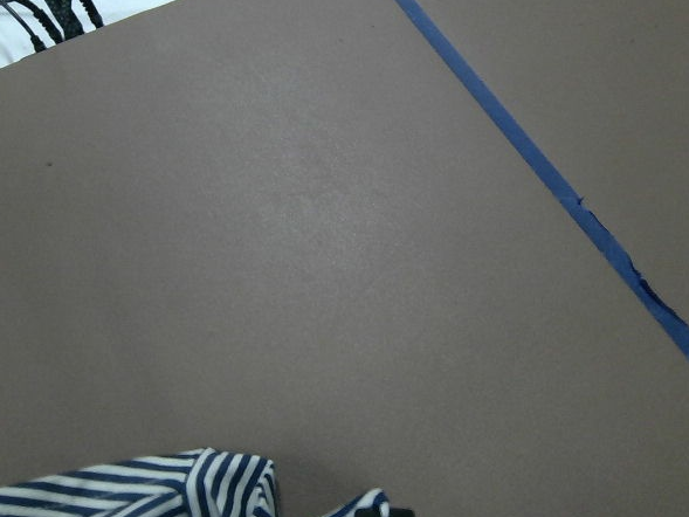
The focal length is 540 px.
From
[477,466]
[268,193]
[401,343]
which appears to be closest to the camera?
[477,466]

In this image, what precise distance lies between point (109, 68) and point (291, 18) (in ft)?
0.351

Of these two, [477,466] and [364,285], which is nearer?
[477,466]

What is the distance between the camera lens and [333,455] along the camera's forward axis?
0.213 meters

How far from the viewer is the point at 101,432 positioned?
0.710 ft

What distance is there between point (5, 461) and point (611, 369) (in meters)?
0.247

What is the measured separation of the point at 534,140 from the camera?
27.4 centimetres

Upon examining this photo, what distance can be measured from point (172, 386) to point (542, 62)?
0.823 feet

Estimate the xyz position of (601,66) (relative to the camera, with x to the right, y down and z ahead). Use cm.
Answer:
(14.0, -10.5, 29.3)

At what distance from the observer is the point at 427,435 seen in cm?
21.6

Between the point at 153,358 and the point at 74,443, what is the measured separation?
0.044m

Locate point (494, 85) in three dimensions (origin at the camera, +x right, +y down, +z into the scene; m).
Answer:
(0.080, -0.092, 0.289)

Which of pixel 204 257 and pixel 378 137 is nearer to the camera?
pixel 204 257

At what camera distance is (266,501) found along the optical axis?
0.192m

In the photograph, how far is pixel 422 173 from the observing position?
0.267 metres

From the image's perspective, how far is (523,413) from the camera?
21.9 centimetres

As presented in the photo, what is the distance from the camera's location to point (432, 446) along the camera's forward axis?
21.5 centimetres

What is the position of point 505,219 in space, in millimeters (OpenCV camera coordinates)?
(76, -19, 256)

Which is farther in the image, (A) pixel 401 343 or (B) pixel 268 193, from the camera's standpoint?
(B) pixel 268 193

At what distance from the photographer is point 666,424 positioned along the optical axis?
0.217 meters

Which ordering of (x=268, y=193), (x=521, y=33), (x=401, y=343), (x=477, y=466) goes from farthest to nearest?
(x=521, y=33) → (x=268, y=193) → (x=401, y=343) → (x=477, y=466)

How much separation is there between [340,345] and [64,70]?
8.66 inches

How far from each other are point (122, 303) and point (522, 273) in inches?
7.06
